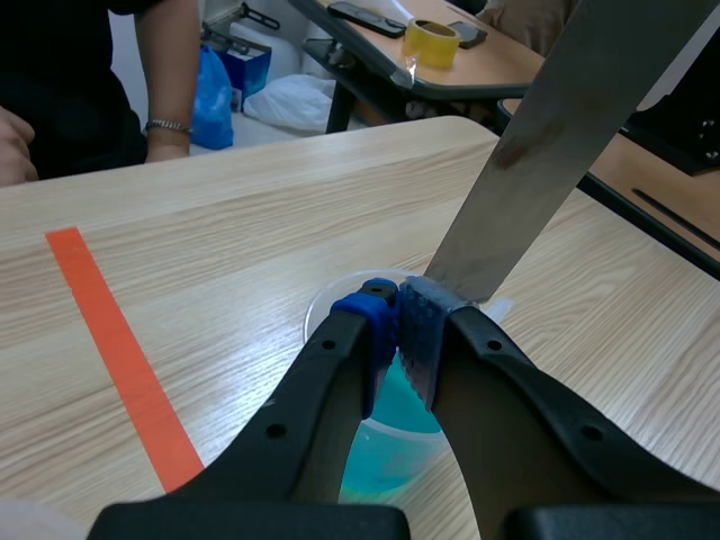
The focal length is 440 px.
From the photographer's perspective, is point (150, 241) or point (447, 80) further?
point (447, 80)

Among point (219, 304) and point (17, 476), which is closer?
point (17, 476)

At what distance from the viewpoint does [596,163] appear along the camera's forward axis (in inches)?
25.89

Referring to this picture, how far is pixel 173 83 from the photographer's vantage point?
0.61 m

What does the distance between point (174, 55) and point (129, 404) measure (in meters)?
0.54

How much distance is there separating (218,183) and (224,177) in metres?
0.01

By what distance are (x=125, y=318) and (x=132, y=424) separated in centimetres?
7.4

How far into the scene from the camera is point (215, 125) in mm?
1635

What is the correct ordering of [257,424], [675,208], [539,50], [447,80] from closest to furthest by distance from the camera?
[257,424]
[675,208]
[447,80]
[539,50]

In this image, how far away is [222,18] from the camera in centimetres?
178.4

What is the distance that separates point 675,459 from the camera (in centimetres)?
30.4

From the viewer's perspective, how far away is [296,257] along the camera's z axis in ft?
1.18

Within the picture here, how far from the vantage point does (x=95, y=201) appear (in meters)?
0.34

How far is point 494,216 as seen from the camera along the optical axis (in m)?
0.15

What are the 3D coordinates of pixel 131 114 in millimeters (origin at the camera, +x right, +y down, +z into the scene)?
(-316, -223, 595)

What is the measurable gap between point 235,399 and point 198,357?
38 millimetres

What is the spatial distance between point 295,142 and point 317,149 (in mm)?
26

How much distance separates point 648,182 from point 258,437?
2.477ft

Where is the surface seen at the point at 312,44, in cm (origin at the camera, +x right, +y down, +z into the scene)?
(-12.6, -57.1, 107.3)

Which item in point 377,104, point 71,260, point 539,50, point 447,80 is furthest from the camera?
point 539,50

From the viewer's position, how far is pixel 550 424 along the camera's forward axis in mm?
62

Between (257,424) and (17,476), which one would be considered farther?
(17,476)

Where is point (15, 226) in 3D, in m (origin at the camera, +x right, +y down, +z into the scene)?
(-0.246, -0.036, 0.308)
